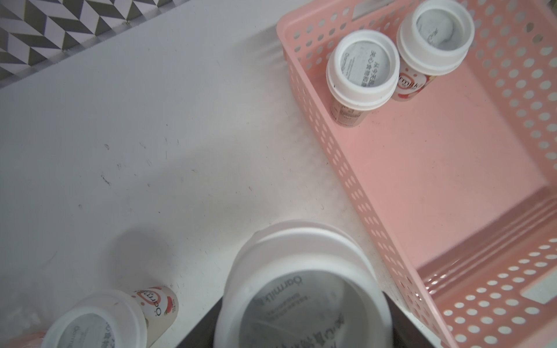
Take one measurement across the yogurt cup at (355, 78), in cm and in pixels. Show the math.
Real size ≈ 6.7 cm
Edge pixels: (327, 82), (398, 73)
Size in the image = √((398 − 327)² + (82 − 73)²) = 72 px
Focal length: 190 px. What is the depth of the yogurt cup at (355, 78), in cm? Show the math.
Depth = focal length × real size ÷ size in the image = 190 × 6.7 ÷ 72 = 17.7 cm
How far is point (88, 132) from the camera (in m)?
0.26
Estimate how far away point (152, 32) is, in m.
0.28
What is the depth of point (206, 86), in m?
0.27
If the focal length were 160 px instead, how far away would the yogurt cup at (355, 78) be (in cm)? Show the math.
Depth = focal length × real size ÷ size in the image = 160 × 6.7 ÷ 72 = 14.9 cm
